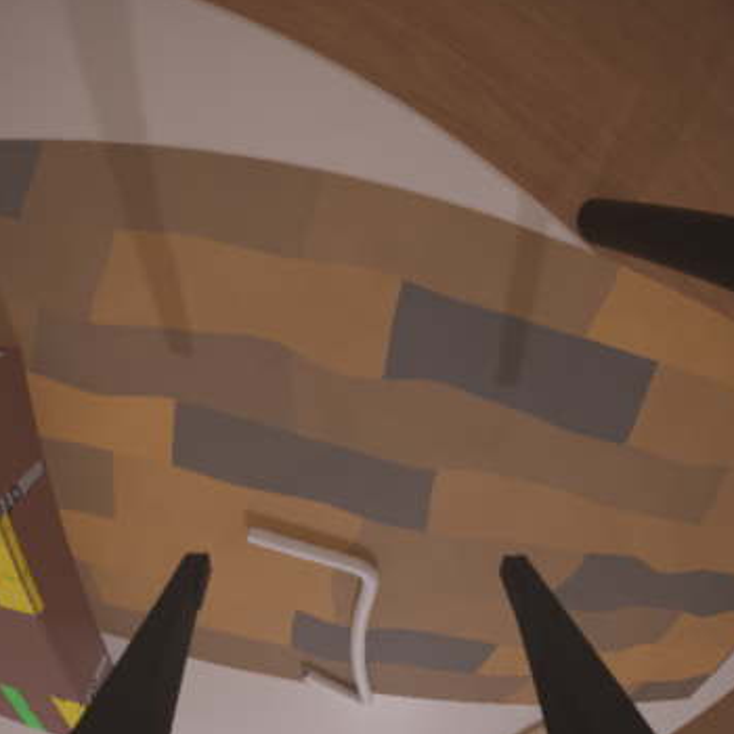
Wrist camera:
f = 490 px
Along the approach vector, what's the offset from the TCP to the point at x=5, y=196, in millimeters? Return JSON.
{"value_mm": 38}
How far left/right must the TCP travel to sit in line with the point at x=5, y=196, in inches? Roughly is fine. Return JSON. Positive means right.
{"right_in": -4}
